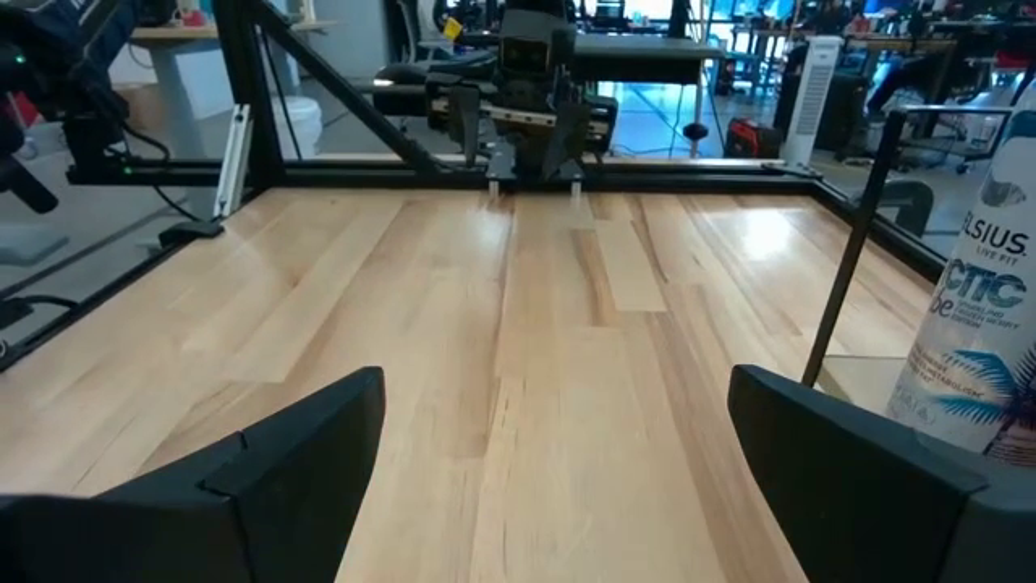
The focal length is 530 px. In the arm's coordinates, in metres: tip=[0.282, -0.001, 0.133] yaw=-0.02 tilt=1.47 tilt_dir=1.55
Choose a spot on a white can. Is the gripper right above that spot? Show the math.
White can: at (962, 399)
Spot straight below the gripper: below the image
Gap right in the image: about 0.172 m
Gap up in the image: about 0.079 m
Image right, in the arm's axes = (cos(yaw), sin(yaw)) = (cos(-0.02), sin(-0.02)) = (1.000, -0.020)
Image up, in the arm's axes = (-sin(yaw), cos(yaw)) = (0.020, 1.000)
Move = gap right * image right + gap up * image up = 0.172 * (1.000, -0.020) + 0.079 * (0.020, 1.000) = (0.174, 0.076) m
Target = tip + move = (0.282, -0.001) + (0.174, 0.076) = (0.456, 0.075) m
Distance to move = sqrt(0.174^2 + 0.076^2) = 0.190 m
Lined up (within 0.02 m)? 0.190 >= 0.02, so no
